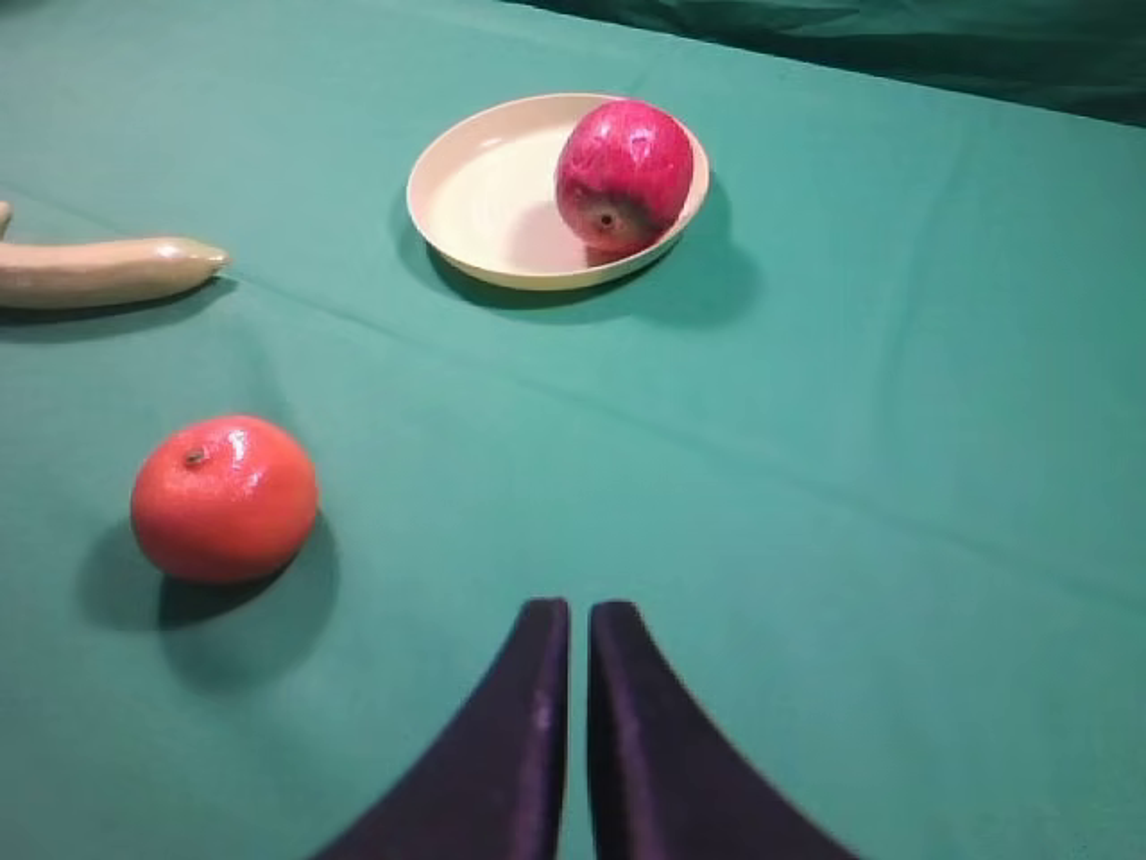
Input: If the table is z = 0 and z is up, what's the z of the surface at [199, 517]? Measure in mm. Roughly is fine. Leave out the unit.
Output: 50
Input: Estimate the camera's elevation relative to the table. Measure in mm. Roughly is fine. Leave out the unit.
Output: 341
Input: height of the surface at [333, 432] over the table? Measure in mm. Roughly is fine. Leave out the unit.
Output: 0
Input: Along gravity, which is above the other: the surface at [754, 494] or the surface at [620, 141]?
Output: surface at [620, 141]
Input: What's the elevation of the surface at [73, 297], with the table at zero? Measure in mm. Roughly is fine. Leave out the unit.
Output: 16
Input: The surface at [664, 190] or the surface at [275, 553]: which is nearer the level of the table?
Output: surface at [275, 553]
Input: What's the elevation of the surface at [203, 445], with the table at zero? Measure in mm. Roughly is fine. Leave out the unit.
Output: 56
